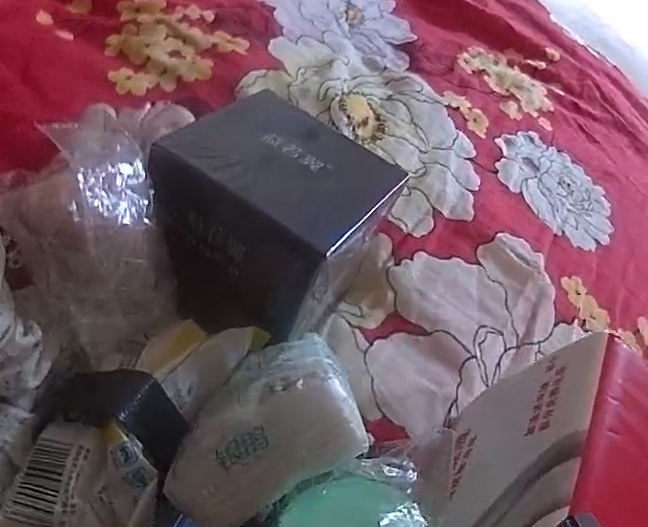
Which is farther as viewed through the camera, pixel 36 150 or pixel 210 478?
pixel 36 150

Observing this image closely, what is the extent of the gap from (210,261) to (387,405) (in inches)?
3.53

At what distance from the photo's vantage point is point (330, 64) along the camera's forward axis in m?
0.37

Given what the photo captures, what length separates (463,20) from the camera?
0.49 m

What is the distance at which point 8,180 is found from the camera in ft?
0.55

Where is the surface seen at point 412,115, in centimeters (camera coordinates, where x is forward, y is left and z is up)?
(36.8, -5.5, 9.6)

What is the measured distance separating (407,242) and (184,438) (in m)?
0.17

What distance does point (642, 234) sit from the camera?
408 mm

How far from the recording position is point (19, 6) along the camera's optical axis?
297 mm

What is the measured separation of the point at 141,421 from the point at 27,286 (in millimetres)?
54

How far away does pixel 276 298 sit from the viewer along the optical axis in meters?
0.20

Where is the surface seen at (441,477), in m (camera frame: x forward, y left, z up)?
(0.196, -0.041, -0.075)

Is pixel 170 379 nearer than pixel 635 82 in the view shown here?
Yes

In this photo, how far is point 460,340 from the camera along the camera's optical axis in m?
0.26

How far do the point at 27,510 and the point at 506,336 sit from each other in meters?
0.22

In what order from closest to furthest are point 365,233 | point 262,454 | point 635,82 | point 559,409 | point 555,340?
point 262,454
point 559,409
point 365,233
point 555,340
point 635,82

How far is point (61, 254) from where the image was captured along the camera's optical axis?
163 millimetres

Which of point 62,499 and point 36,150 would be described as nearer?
point 62,499

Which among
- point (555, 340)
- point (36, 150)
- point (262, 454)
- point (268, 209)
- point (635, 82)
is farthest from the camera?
point (635, 82)

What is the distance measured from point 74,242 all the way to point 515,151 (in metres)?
0.32

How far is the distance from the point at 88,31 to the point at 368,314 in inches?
9.19

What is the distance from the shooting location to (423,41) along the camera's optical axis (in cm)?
44.9

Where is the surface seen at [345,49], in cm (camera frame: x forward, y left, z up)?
(40.4, -1.3, 15.4)
